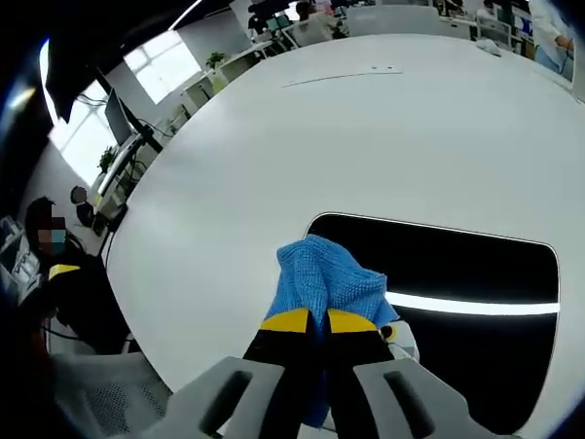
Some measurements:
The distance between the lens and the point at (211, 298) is 7.2 inches.
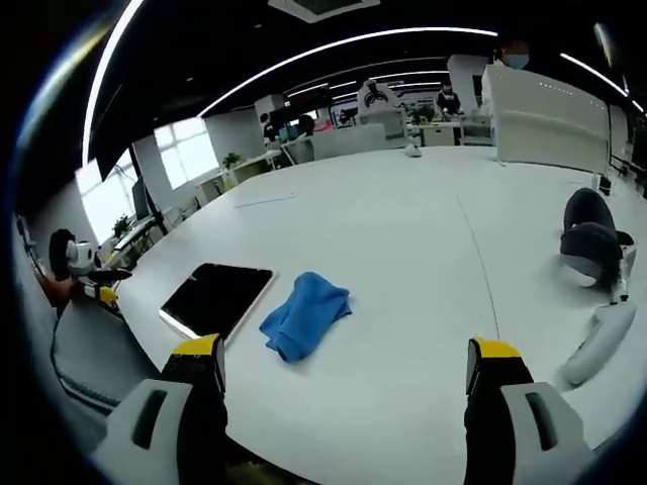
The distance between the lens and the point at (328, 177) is 30.1 inches.
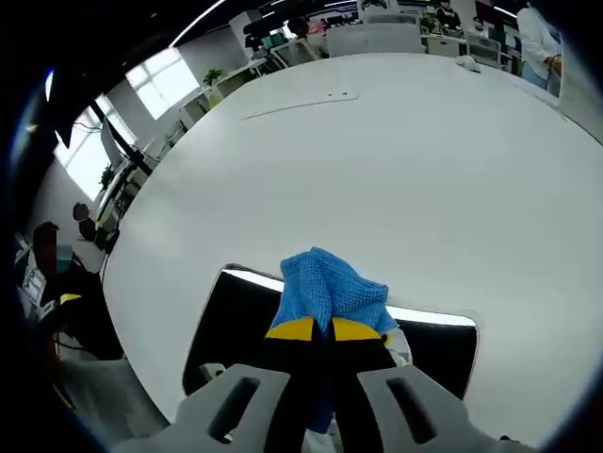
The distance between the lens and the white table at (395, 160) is 7.8 inches.
